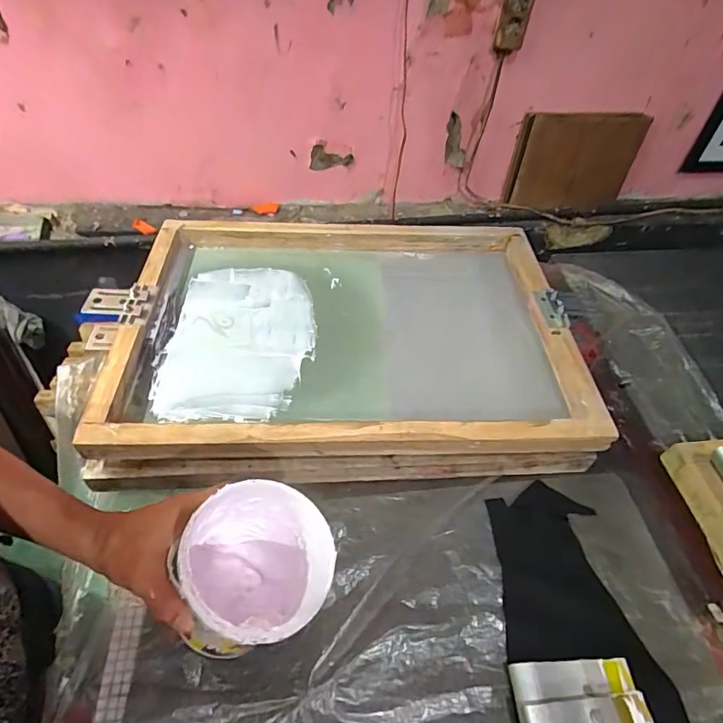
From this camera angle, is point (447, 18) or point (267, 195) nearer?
point (447, 18)

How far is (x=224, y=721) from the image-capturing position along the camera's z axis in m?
0.444

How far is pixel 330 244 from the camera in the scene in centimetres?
86.3

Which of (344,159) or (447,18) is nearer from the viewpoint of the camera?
(447,18)

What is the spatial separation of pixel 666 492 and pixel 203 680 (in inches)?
24.86

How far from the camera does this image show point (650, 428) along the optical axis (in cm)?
70.9

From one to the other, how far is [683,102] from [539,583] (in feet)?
4.087

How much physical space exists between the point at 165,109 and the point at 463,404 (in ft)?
3.520

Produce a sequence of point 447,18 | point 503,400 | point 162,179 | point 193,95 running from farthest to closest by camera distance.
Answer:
1. point 162,179
2. point 193,95
3. point 447,18
4. point 503,400

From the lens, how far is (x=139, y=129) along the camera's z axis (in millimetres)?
1181

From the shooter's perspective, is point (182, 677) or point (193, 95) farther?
point (193, 95)

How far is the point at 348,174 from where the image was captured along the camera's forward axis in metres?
1.251

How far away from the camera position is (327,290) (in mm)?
796

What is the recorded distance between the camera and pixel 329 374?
0.658 metres

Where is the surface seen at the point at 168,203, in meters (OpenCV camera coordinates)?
(-0.547, -0.447, 1.300)

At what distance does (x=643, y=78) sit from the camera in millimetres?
1087

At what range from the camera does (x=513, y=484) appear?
2.060 feet

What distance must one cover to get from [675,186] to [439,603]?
1428 millimetres

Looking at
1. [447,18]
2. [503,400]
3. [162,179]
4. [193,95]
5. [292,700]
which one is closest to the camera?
[292,700]

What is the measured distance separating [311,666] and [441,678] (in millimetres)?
137

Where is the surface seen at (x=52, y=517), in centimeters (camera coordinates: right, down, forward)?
(-26.8, 13.5, 39.8)

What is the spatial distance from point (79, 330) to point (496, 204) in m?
1.286

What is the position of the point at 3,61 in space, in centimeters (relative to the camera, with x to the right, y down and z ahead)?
(-81.5, -68.3, 104.6)
